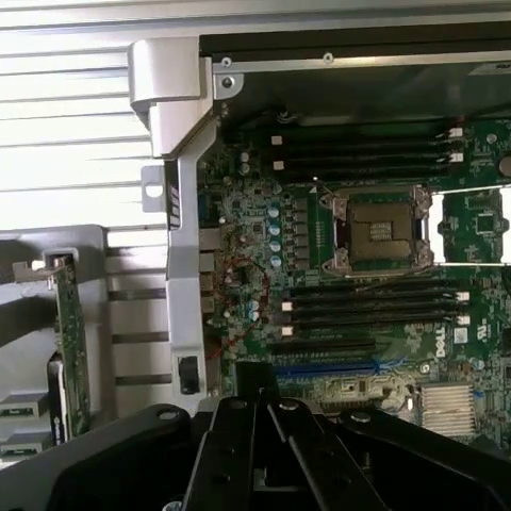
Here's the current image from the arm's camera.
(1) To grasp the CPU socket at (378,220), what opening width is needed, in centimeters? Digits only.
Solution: 7.7
